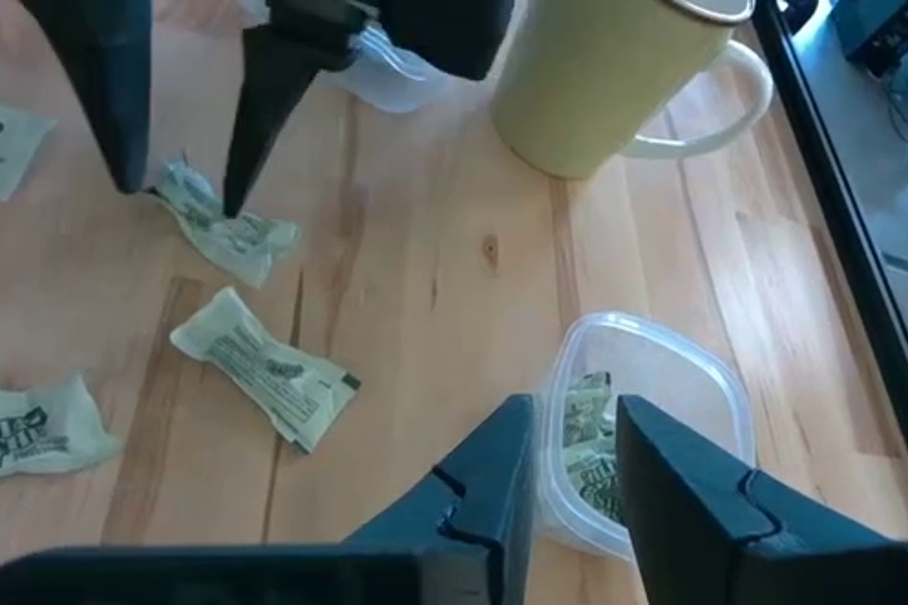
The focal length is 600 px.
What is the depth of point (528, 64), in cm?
29.0
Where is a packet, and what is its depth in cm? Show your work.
Pixel: (298, 384)
Opposite edges: (196, 313), (334, 418)
Size in pixels = sqrt((334 - 196)**2 + (418 - 313)**2) = 173 px
Actual size ~ 5.9 cm
Depth = focal length * actual size / size in pixels = 600 * 5.9 / 173 = 20.5 cm
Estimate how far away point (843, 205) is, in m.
0.437
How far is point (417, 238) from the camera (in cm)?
27.2
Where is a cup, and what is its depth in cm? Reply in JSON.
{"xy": [605, 55], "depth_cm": 26.1}
